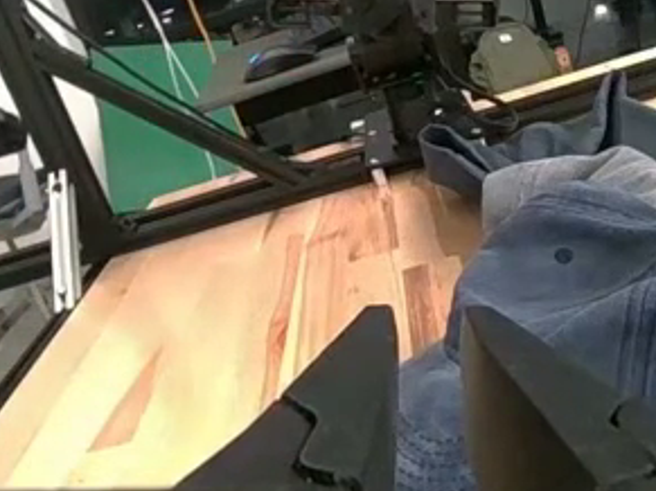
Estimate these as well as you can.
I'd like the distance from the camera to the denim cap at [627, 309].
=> 28.1 centimeters
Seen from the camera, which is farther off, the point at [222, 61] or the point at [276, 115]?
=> The point at [222, 61]
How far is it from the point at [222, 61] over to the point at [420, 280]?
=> 112.7 centimeters
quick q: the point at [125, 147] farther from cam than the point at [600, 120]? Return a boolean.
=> True
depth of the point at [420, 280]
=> 53.7 centimeters
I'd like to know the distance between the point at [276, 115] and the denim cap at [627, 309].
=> 95.0 centimeters
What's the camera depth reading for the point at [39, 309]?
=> 74.7 centimeters
